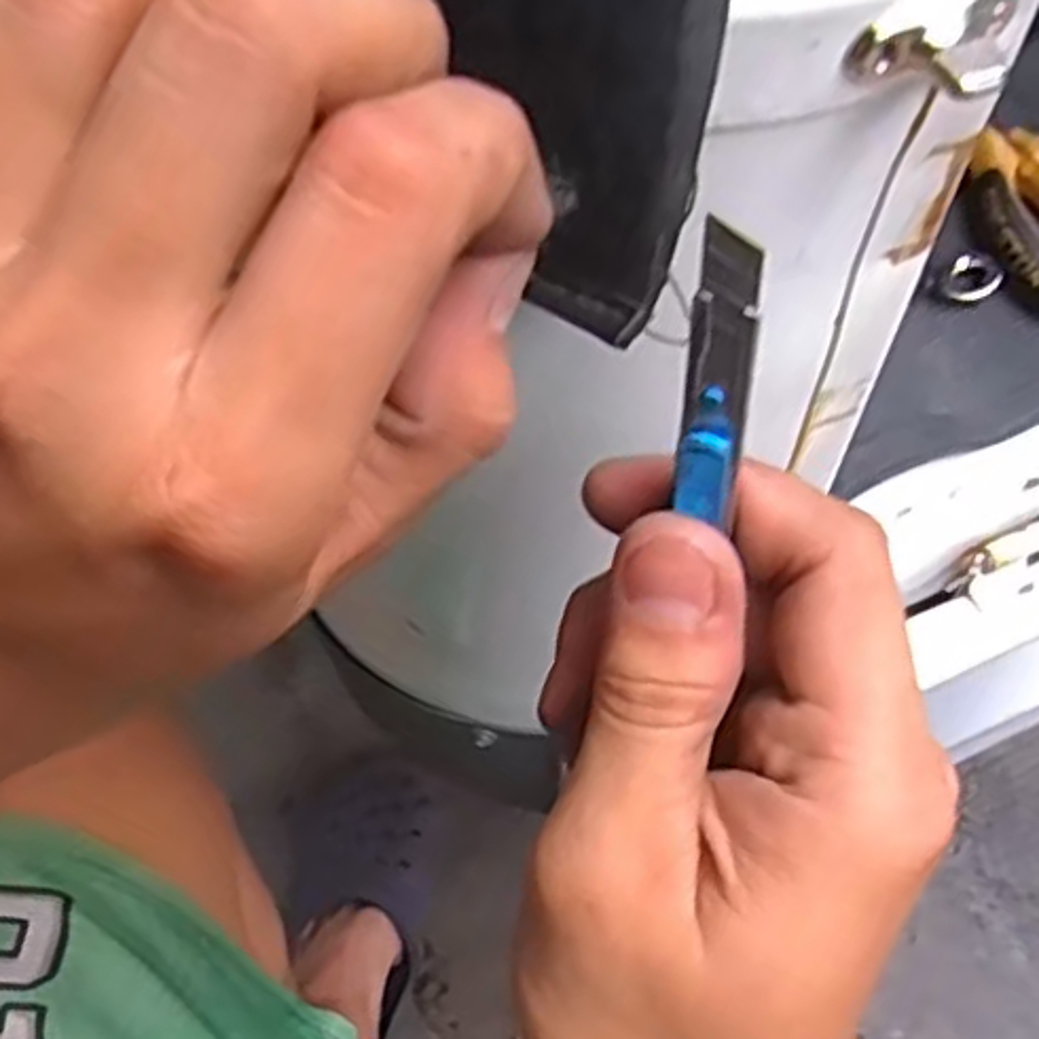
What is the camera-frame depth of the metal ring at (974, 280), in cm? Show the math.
Opposite edges: (937, 280), (1003, 280)
Real span across the line of sight ≈ 2.7 cm
Span in the image = 1003 − 937 = 66 px
Focal length ≈ 1180 px
Depth = focal length × real span / span in the image = 1180 × 2.7 / 66 = 48.3 cm
